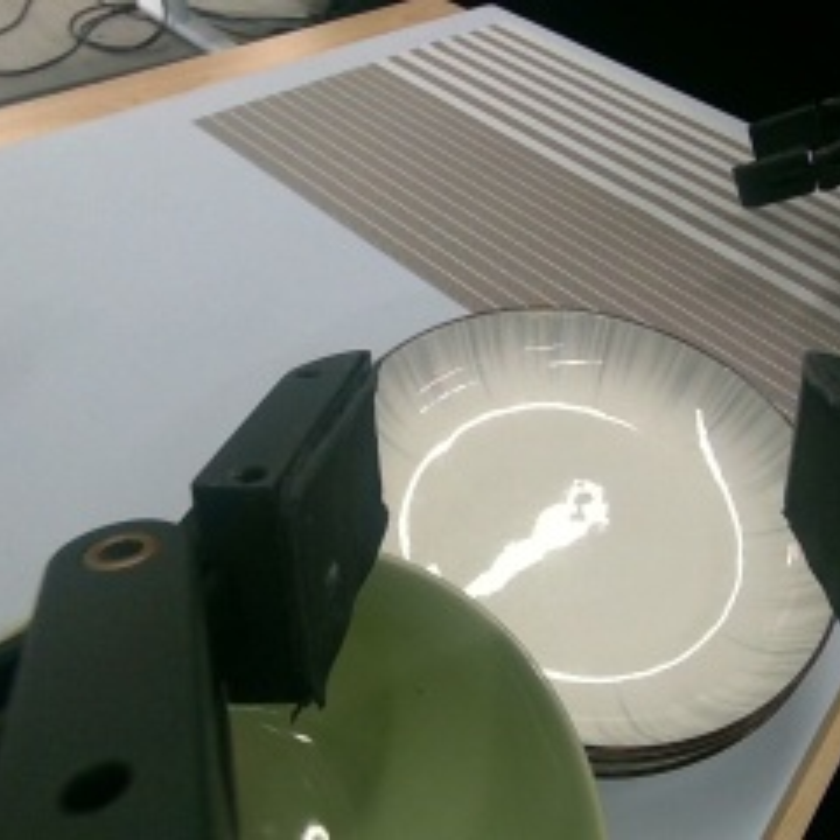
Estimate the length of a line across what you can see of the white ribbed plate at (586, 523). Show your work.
True size ≈ 18.1 cm
Edge pixels: (429, 334), (792, 684)
Size in the image = √((792 − 429)² + (684 − 334)²) = 504 px
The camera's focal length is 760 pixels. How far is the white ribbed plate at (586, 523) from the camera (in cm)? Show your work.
Depth = focal length × true size ÷ size in the image = 760 × 18.1 ÷ 504 = 27.3 cm
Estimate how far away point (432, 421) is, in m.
0.30
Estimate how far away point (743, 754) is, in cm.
25.3
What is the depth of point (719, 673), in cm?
25.3
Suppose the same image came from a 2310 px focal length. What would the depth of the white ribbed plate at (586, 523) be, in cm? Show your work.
Depth = focal length × true size ÷ size in the image = 2310 × 18.1 ÷ 504 = 83.0 cm
